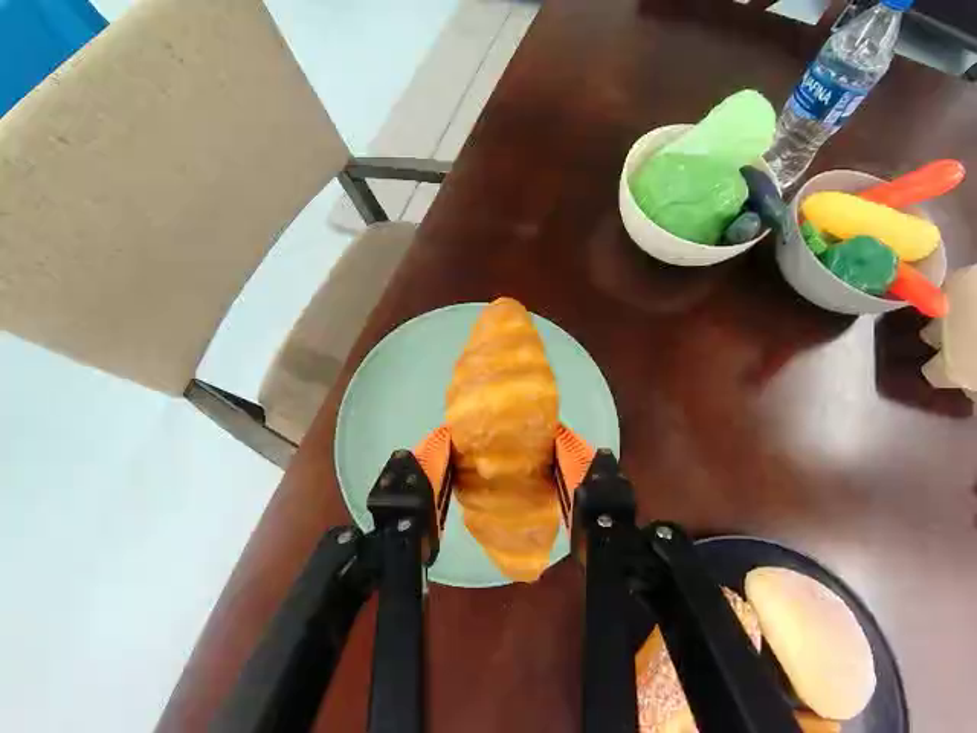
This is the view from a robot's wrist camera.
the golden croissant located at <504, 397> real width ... 5 cm
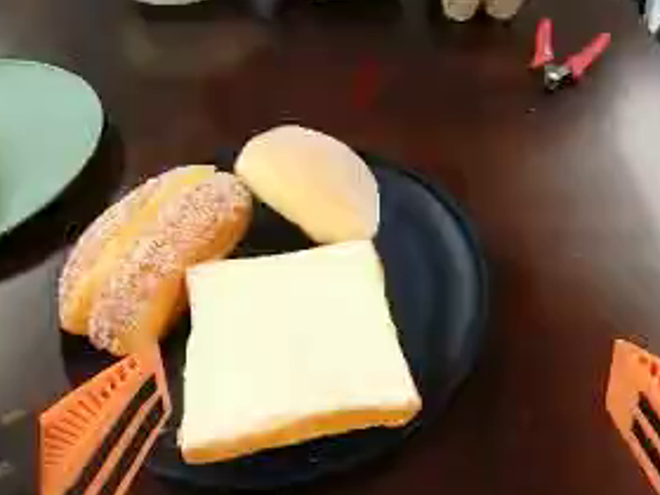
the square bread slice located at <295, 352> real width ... 11 cm
